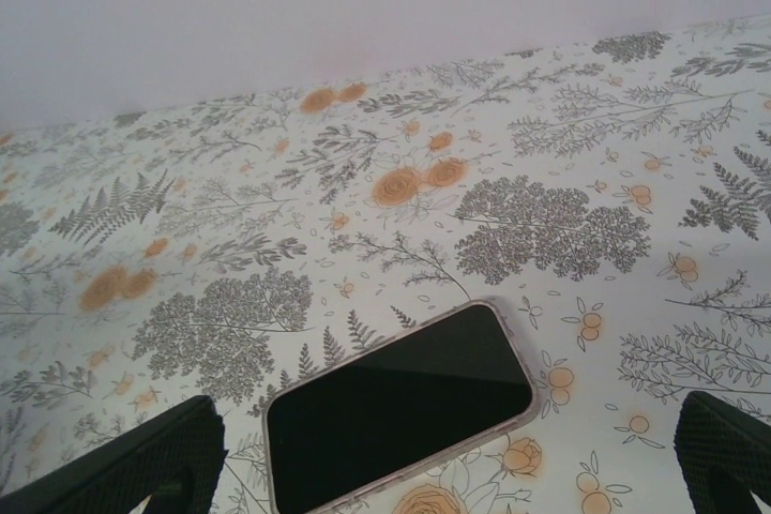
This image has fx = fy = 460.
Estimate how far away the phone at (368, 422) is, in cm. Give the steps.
Physical size ≈ 15.0 cm
Edge pixels: (267, 470), (518, 352)
Size in the image = √((518 - 267)² + (470 - 352)²) = 277 px
Distance = focal length · physical size / size in the image = 460 · 15.0 / 277 = 24.9 cm
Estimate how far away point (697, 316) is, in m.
0.238
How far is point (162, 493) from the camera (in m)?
0.082
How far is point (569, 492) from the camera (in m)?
0.210
